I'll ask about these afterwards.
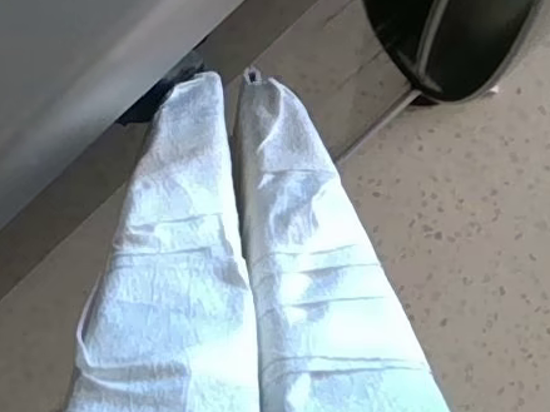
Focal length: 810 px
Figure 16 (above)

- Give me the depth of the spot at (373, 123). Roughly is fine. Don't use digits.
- Three hundred sixty-four millimetres.
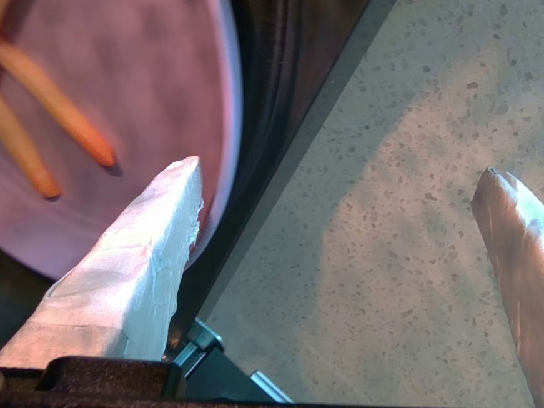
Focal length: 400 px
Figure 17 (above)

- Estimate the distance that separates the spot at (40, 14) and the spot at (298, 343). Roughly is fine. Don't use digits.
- Two hundred forty-six millimetres.
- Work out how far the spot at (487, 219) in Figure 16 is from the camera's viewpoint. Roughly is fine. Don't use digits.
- Three hundred sixty-one millimetres.
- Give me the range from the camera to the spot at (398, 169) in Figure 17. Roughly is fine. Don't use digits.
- One hundred ninety-six millimetres.
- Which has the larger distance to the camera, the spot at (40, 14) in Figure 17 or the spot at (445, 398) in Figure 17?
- The spot at (445, 398) in Figure 17.
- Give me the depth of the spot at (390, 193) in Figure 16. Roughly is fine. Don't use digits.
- Three hundred sixty-four millimetres.
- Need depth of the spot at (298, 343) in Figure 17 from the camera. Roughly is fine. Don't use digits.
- Two hundred ninety-two millimetres.
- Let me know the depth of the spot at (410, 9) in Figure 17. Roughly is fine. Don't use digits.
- One hundred fifty-nine millimetres.
